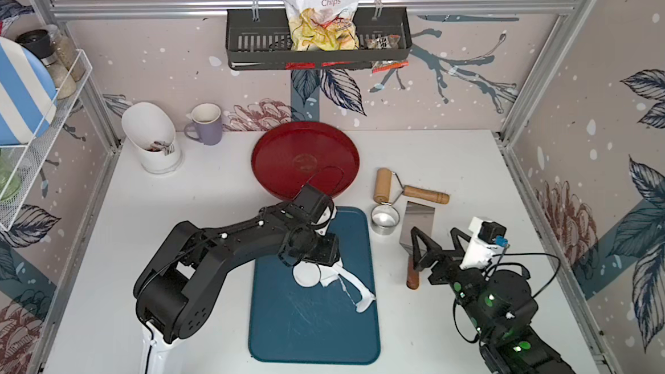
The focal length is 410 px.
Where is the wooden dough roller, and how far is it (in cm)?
(383, 177), 111.5 cm
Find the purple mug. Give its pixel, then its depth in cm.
(208, 117), 118.0 cm
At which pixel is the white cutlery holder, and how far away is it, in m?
(151, 129), 1.098 m
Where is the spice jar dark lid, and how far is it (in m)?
(40, 45), 0.803 m
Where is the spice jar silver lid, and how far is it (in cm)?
(67, 66), 86.8 cm
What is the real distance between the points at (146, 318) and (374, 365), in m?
0.485
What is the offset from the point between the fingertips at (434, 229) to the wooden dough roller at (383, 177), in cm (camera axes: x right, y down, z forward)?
-2.7, -9.7, 31.9
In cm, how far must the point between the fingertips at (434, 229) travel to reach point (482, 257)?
12.0
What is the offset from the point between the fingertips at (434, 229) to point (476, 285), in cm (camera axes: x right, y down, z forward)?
3.0, 7.8, -11.2
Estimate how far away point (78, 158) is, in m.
1.120
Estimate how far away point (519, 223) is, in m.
1.051
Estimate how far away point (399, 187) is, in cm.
110.7
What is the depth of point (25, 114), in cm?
78.2
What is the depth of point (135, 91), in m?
1.170
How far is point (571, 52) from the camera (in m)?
1.017
